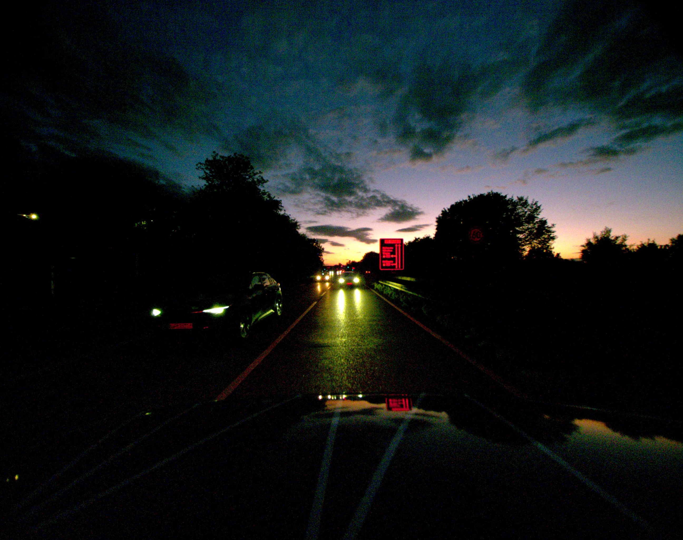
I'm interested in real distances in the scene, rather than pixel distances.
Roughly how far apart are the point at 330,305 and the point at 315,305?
0.74 meters

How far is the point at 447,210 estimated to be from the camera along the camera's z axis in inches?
1445

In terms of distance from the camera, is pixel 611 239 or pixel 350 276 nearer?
pixel 350 276

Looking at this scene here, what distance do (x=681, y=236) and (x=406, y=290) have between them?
86792 mm

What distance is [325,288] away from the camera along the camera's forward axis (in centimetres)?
2251

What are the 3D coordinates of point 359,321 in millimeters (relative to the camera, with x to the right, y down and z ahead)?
(552, 1603, 7980)

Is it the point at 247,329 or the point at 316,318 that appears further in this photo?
the point at 316,318

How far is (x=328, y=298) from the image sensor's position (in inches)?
582

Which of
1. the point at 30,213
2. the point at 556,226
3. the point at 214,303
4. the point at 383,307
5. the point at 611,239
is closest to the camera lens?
the point at 214,303

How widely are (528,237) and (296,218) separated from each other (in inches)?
1895

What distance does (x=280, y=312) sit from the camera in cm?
859

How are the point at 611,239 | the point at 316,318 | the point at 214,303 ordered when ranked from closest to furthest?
the point at 214,303 → the point at 316,318 → the point at 611,239

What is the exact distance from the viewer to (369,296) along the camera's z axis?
14.9 meters

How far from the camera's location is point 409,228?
2441 cm

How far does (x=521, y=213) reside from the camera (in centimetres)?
2880

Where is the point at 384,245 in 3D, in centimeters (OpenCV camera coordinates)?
(429, -283, 2500)

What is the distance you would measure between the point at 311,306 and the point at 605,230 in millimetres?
36715

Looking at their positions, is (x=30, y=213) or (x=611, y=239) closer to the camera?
(x=30, y=213)

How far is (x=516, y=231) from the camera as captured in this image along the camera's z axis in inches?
1085

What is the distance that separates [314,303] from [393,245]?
14.9 metres

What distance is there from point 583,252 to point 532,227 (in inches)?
250

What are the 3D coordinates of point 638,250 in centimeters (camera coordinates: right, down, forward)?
(5808, -430, 4709)

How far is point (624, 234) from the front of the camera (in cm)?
2715
